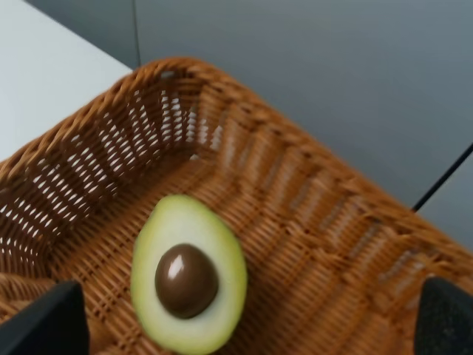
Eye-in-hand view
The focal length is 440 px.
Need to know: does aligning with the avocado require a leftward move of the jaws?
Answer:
yes
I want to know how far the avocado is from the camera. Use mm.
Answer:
229 mm
